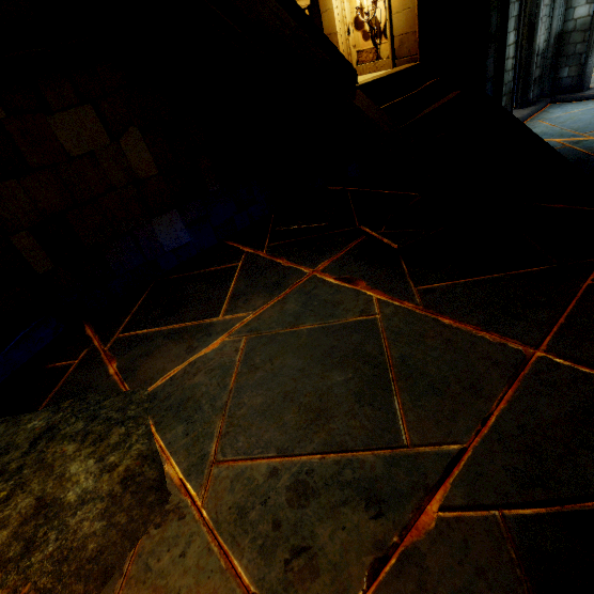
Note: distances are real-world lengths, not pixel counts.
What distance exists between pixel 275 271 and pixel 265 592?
376 cm

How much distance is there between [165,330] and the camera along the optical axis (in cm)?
456

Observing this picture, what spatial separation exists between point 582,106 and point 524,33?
205 centimetres

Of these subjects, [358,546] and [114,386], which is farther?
[114,386]

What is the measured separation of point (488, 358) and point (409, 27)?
527 centimetres

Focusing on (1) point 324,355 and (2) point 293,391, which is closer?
(2) point 293,391

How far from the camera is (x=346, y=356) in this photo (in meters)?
3.37

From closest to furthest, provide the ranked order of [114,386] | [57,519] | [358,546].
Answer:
[358,546] → [57,519] → [114,386]

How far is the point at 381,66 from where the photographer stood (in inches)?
241

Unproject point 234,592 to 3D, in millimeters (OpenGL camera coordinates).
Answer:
(-377, -1779, -2039)

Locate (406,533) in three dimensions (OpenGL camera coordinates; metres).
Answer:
(0.66, -1.43, -2.07)

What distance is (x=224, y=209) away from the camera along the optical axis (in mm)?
6557

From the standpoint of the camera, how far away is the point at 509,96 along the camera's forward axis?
7.40 meters

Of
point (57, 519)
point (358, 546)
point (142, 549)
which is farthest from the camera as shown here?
point (57, 519)

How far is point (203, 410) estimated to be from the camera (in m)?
3.26

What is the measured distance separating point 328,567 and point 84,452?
236 centimetres

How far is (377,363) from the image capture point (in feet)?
10.5

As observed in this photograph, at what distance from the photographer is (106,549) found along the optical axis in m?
2.38

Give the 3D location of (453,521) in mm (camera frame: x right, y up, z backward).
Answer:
(940, -1355, -2059)

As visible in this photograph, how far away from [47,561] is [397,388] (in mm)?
2873

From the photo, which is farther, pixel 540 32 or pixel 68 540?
pixel 540 32

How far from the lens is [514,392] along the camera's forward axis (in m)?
2.63

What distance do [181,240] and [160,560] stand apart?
4.93 m
